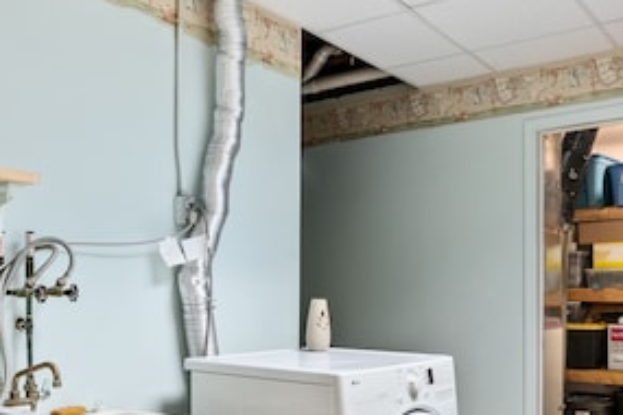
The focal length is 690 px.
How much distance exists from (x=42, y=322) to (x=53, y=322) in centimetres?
4

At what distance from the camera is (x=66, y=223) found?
7.23 ft

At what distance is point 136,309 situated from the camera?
7.82 ft

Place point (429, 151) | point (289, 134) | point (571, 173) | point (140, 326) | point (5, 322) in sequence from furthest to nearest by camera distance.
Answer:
1. point (571, 173)
2. point (429, 151)
3. point (289, 134)
4. point (140, 326)
5. point (5, 322)

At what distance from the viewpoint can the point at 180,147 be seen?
260 cm

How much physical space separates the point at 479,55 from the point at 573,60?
47 centimetres

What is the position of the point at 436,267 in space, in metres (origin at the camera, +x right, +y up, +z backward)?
(0.69, -0.34, -3.79)

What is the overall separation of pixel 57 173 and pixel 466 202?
87.2 inches

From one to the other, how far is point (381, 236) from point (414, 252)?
0.23m

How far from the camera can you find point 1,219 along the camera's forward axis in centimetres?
190

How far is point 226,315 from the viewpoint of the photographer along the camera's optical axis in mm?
2697

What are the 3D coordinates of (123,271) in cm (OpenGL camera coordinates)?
(-64, -23, -236)

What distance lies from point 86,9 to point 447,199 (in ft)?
6.97

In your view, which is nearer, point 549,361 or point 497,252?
point 497,252

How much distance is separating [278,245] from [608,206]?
2939mm

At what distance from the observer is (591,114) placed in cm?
341

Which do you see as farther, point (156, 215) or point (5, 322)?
point (156, 215)

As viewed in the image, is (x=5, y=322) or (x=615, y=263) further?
(x=615, y=263)

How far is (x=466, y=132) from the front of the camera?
3.76 metres

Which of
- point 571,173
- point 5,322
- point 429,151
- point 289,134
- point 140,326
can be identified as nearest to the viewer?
point 5,322

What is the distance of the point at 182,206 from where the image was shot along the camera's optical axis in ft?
8.41

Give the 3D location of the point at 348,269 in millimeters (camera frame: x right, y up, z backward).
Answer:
(226, -385, -4144)

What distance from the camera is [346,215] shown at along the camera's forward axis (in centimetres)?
418
